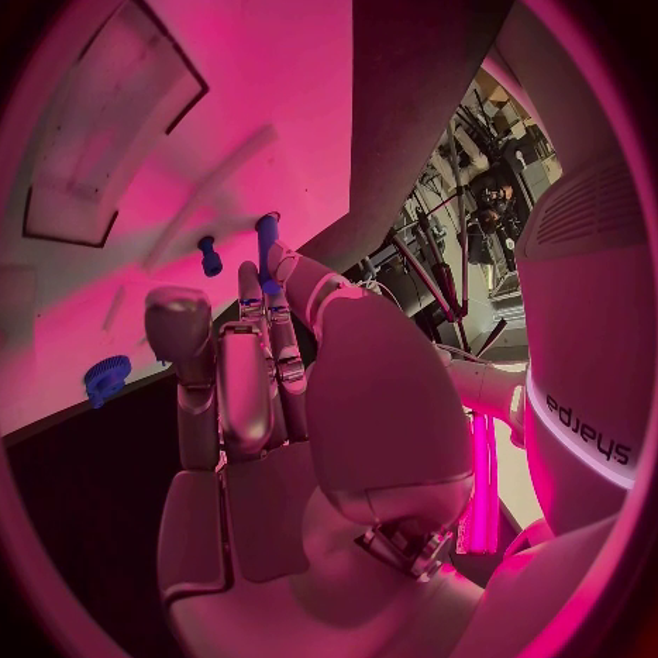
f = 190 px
How far away from the viewer does the short blue peg at (x=207, y=255) sit? In cm, please.
=> 10
Say how far the surface at (x=275, y=152) is from the surface at (x=228, y=305). In cm, please.
=> 20
distance from camera to the surface at (x=275, y=152)? In cm, please.
=> 9
How far away from the viewer does the surface at (x=181, y=228) sit? In cm, please.
=> 8
